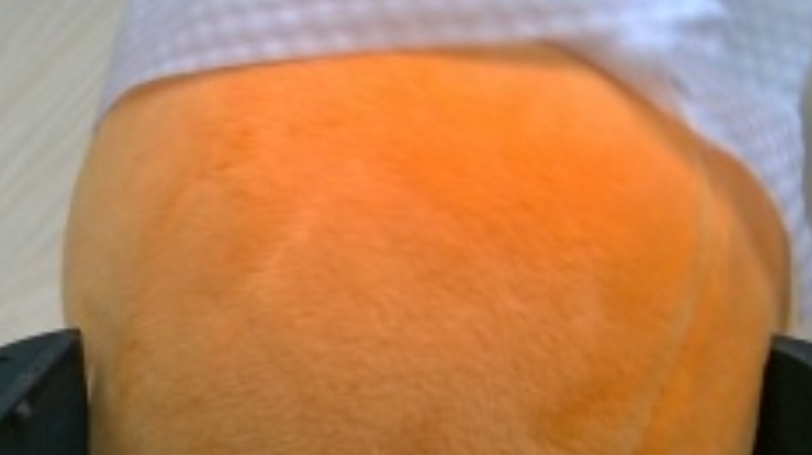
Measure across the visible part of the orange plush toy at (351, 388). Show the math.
Actual size ≈ 7.7 cm
Opposite edges: (91, 393), (759, 382)
Apparent size = √((759 − 91)² + (393 − 382)²) = 668 px
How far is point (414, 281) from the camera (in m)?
0.077
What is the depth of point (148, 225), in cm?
8.6
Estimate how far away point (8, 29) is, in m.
0.346
